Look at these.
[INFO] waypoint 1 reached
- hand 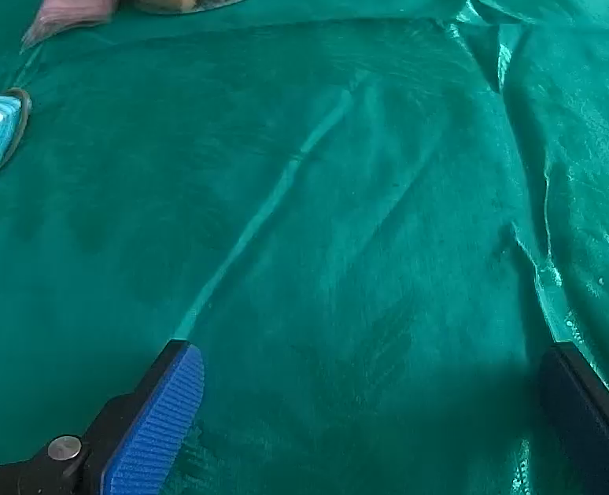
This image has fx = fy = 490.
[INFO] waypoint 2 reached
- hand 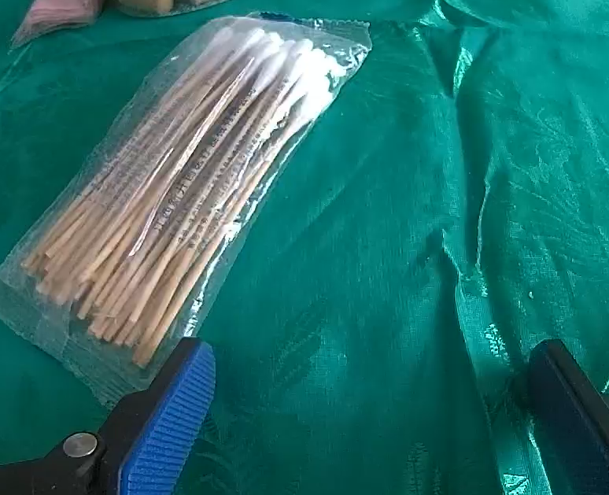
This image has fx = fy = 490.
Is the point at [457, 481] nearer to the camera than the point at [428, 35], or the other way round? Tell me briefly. Going with the point at [457, 481].
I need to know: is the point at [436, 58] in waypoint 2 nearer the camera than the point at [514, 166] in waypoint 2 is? No
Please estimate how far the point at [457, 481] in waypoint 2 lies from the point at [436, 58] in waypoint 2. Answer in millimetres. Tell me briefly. Just about 158 millimeters.
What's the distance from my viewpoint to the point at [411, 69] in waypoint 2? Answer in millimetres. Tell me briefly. Somewhere near 180 millimeters.
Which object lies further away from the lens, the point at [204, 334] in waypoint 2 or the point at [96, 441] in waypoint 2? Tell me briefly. The point at [204, 334] in waypoint 2.
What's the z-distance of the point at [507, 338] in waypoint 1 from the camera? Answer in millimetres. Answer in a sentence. I'd estimate 114 millimeters.
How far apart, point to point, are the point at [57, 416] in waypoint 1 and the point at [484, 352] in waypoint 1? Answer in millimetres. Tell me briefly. Roughly 114 millimeters.
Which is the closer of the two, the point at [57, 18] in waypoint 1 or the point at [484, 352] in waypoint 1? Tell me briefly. The point at [484, 352] in waypoint 1, I think.
